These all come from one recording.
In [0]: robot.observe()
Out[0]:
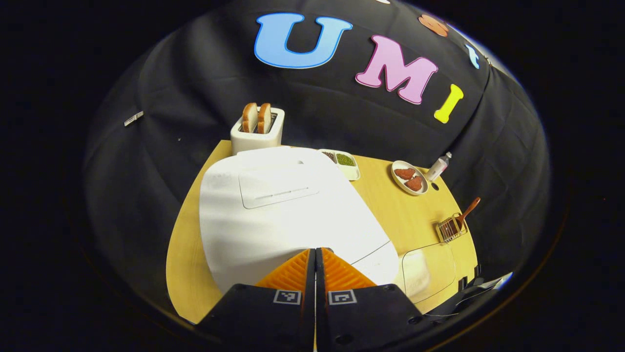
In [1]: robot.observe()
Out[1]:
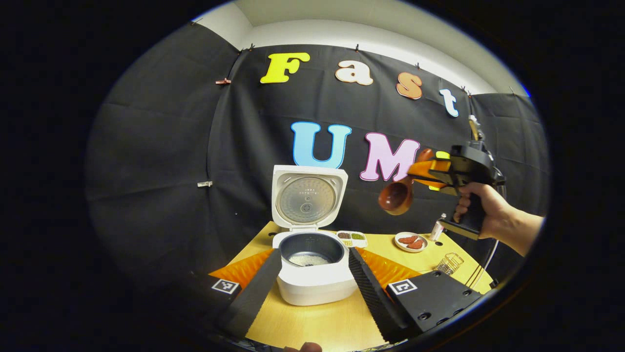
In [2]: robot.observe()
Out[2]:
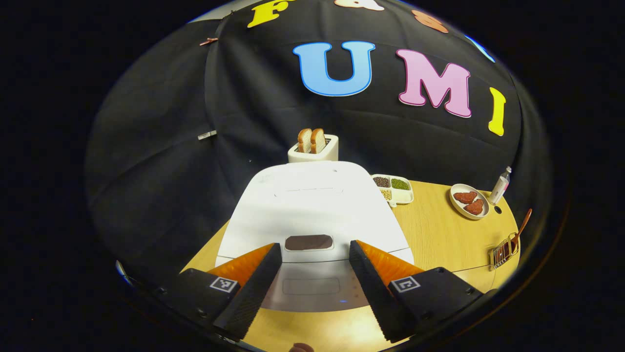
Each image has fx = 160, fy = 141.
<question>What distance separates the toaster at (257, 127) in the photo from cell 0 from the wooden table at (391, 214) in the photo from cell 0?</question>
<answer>About 0.499 m apart.</answer>
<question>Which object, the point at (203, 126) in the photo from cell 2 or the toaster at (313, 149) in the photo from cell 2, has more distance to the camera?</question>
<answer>The point at (203, 126) in the photo from cell 2, I'd say.</answer>
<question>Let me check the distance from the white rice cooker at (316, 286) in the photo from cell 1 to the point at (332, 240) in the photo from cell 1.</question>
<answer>The distance is about 0.243 m.</answer>
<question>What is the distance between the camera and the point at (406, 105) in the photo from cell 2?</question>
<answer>I'd estimate 0.449 m.</answer>
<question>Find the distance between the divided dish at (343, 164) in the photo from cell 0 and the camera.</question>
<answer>The depth is 0.571 m.</answer>
